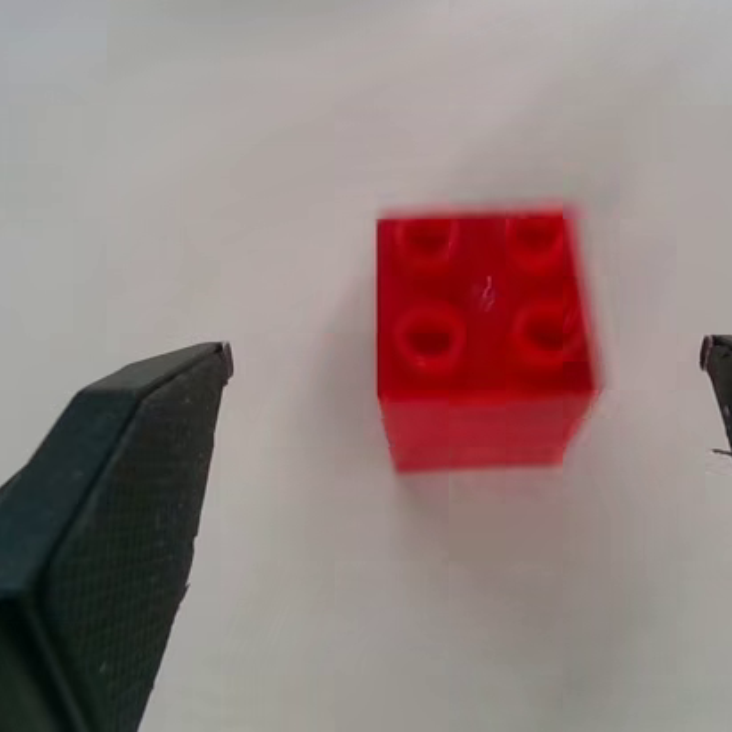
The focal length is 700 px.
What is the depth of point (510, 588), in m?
0.124
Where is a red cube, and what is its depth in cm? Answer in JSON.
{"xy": [487, 349], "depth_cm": 10.9}
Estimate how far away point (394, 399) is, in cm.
10.6
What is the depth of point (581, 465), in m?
0.133
